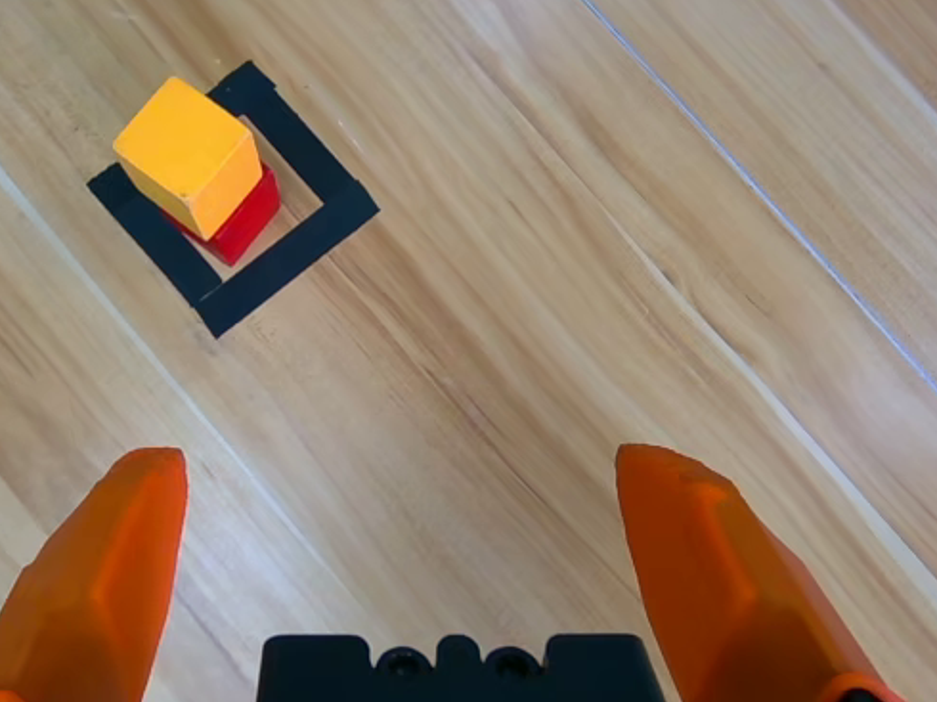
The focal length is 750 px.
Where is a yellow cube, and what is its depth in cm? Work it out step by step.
Pixel: (188, 155)
Endpoints: (139, 114), (244, 200)
Span in pixels = sqrt((244 - 139)^2 + (200 - 114)^2) = 136 px
Physical span: about 5.2 cm
Depth = focal length * physical span / span in pixels = 750 * 5.2 / 136 = 28.7 cm
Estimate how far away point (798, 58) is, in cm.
38.3
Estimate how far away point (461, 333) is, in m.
0.36
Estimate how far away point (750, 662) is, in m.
0.10
